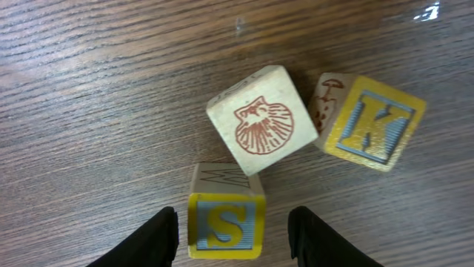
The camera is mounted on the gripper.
Suppose the picture is spun 180°: on which side of the yellow letter block seen at (366, 115) does the shell drawing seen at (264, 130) land, right or left? Answer: Right
If the gripper closed right now aiming at the yellow letter block seen at (366, 115), on which side of the gripper, from the camera's view, would the yellow letter block seen at (366, 115) be left behind, left or right? Answer: Right
